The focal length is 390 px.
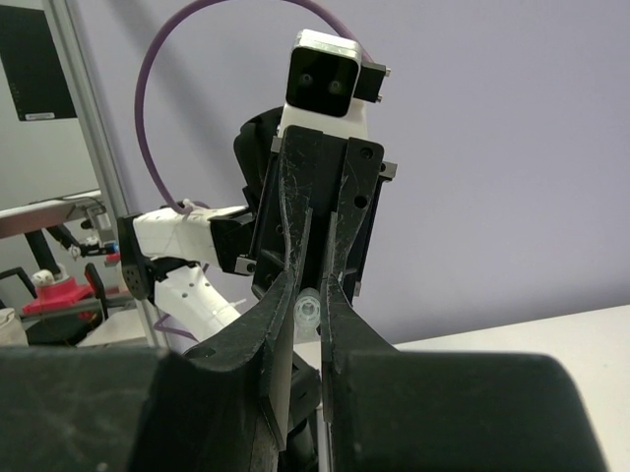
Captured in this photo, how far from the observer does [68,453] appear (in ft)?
0.095

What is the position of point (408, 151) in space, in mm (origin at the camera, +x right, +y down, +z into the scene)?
(150, -144, 686)

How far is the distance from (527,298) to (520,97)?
388 millimetres

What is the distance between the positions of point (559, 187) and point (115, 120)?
809mm

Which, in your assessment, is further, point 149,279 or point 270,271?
point 149,279

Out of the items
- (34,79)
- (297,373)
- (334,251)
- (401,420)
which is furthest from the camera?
(34,79)

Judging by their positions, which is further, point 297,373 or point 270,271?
point 297,373

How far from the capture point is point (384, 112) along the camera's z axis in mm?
663

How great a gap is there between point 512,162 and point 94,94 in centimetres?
73.9

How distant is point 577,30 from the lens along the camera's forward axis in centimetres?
63.8

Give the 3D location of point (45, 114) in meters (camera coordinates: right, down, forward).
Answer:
(-0.590, -0.252, 0.812)

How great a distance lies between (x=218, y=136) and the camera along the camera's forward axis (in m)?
0.664

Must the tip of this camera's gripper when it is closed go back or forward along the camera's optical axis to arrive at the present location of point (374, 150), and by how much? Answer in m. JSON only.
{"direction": "forward", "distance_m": 0.079}

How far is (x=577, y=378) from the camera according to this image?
561 millimetres

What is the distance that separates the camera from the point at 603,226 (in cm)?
74.3

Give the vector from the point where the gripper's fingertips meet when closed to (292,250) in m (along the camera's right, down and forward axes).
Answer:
(-0.009, -0.011, 0.036)

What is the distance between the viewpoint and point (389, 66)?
639 mm

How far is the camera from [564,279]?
766 millimetres

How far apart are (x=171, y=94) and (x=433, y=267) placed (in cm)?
56.7

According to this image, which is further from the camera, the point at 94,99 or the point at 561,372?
the point at 94,99

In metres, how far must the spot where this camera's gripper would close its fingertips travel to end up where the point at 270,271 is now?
0.085

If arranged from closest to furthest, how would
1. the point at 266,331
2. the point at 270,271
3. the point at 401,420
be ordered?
the point at 401,420, the point at 266,331, the point at 270,271

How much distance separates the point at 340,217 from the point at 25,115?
884mm

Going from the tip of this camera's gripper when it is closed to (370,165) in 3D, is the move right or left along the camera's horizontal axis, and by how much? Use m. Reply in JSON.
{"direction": "right", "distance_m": 0.033}

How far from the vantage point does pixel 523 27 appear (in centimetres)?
62.7

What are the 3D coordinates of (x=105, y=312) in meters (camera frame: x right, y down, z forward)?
(-0.699, 0.254, 1.231)

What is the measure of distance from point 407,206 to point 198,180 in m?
0.381
